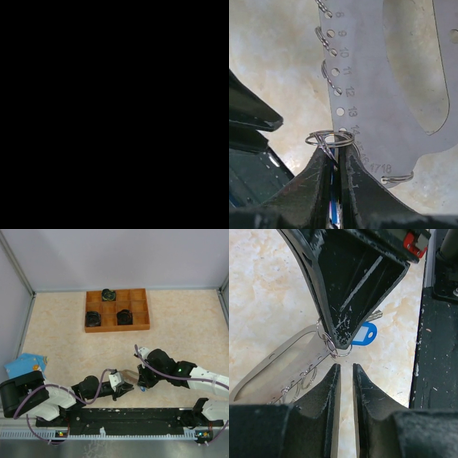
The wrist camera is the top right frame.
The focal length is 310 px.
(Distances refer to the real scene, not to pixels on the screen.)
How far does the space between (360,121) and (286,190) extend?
0.079 metres

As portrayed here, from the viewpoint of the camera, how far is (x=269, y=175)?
255mm

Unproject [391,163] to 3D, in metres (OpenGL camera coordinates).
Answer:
(0.028, -0.028, -0.176)

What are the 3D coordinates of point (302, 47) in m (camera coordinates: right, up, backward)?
(-0.030, 0.048, -0.220)

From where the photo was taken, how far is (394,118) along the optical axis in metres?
0.174

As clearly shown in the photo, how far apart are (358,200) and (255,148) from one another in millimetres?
79

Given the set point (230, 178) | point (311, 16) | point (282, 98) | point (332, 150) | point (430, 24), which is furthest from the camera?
point (230, 178)

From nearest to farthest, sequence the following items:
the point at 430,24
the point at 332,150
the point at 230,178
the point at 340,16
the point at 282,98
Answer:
the point at 332,150 → the point at 340,16 → the point at 430,24 → the point at 282,98 → the point at 230,178

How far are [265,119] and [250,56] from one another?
11.9cm

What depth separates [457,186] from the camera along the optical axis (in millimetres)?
202

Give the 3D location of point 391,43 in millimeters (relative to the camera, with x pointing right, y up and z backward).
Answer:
(31, 45, -196)

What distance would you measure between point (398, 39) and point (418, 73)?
1.01 inches

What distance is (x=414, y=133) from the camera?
182 mm

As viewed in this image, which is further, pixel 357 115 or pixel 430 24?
pixel 430 24

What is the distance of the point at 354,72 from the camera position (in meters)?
0.160

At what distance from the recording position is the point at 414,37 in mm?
190

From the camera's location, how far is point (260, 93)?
24.2 centimetres

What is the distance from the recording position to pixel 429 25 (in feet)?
0.610

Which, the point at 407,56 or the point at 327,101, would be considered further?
the point at 327,101

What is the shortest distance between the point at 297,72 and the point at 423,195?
0.125 meters

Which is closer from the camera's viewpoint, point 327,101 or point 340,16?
point 340,16

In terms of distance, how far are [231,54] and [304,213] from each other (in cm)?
20.4

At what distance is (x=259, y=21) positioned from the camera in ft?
0.749
